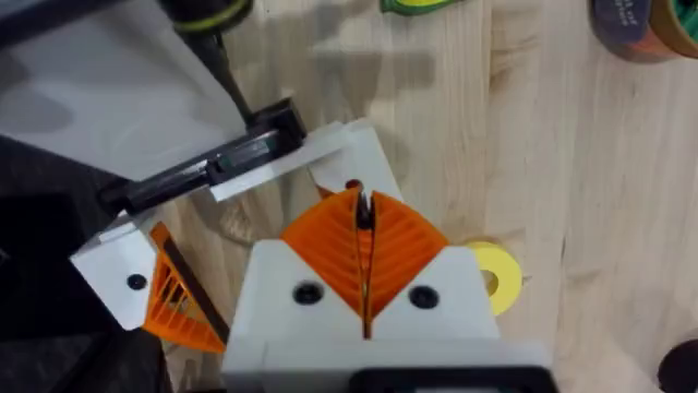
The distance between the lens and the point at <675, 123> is 41.2 centimeters.
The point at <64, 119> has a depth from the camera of 11.7 centimeters.
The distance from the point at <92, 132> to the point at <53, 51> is 3.9 centimeters.
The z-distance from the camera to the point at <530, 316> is 46.1 centimeters.
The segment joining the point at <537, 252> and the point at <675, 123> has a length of 19.2 centimeters.
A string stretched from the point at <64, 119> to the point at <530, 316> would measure 48.0 centimeters.
